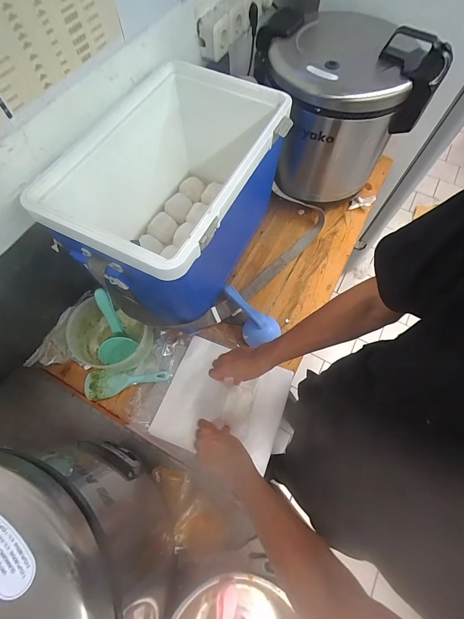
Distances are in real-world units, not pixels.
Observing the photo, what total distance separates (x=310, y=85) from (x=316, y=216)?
1.116 feet

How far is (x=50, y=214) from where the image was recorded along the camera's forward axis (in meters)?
0.469

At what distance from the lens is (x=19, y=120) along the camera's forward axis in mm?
463

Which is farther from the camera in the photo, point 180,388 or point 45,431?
point 180,388

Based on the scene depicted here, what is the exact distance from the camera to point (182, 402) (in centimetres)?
68.3

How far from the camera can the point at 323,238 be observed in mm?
871

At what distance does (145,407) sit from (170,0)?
994 mm

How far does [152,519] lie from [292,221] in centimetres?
82.5

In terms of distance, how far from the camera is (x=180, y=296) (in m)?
0.676

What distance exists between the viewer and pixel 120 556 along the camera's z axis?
18.20 inches

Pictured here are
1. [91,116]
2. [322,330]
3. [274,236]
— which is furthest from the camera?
[274,236]

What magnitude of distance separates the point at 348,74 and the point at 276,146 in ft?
0.907

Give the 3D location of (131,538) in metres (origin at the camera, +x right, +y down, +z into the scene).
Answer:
(-0.169, 0.383, 0.483)

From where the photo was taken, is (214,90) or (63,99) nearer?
(63,99)

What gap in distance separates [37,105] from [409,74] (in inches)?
29.34

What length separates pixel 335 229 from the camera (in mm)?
882

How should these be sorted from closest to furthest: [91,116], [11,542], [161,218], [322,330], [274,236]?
[11,542], [322,330], [91,116], [161,218], [274,236]

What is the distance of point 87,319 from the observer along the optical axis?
0.682 metres

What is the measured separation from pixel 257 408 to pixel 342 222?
2.015 ft

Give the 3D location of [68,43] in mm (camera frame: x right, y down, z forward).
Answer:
(-271, -441, 477)

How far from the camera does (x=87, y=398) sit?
2.206 feet

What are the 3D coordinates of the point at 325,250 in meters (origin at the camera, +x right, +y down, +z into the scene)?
(0.276, -0.175, 0.852)

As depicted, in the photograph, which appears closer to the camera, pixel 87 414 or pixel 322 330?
pixel 322 330
